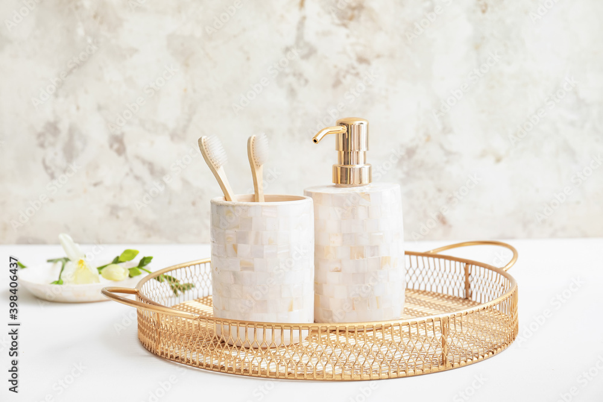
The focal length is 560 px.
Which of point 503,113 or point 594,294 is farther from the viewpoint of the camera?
point 503,113

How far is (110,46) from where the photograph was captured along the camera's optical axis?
44.8 inches

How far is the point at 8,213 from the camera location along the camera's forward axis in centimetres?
119

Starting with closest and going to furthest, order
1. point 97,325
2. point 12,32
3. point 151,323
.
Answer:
point 151,323 < point 97,325 < point 12,32

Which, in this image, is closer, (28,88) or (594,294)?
(594,294)

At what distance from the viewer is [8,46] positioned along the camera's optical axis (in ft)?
3.73

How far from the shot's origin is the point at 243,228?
48 centimetres

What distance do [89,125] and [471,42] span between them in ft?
2.66

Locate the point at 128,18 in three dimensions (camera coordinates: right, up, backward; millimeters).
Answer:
(-352, 369, -1133)

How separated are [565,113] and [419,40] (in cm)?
35

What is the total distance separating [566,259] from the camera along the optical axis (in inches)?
38.8

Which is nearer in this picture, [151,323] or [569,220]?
[151,323]

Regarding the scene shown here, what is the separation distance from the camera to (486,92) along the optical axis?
1174 mm

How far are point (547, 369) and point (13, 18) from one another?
1.15m

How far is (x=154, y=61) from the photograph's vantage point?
1.14 meters

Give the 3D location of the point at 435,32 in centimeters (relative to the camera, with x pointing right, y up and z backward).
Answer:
(27, 35, -114)

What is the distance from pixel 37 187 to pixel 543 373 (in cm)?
106

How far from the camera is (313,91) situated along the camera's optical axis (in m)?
1.16

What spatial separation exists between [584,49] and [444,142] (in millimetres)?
345

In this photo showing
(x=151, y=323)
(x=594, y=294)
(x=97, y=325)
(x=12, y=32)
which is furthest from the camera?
(x=12, y=32)

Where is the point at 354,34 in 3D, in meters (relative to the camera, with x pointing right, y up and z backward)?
(0.11, 0.34, -1.15)

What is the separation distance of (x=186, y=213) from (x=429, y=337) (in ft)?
2.70

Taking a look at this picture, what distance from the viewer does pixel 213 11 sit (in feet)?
3.71
